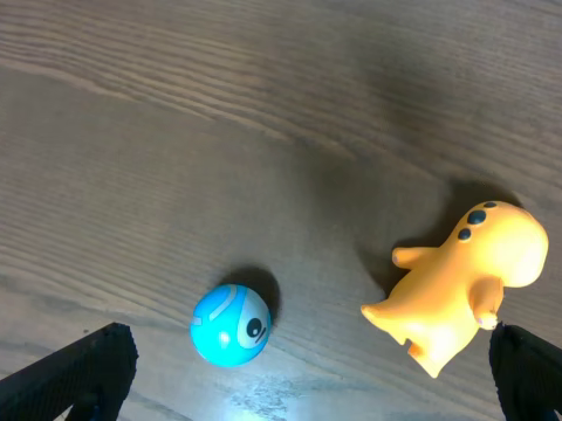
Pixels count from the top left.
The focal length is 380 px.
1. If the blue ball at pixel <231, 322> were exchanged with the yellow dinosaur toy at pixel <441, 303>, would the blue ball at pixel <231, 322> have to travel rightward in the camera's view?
yes
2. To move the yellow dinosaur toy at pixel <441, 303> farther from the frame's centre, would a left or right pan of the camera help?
left
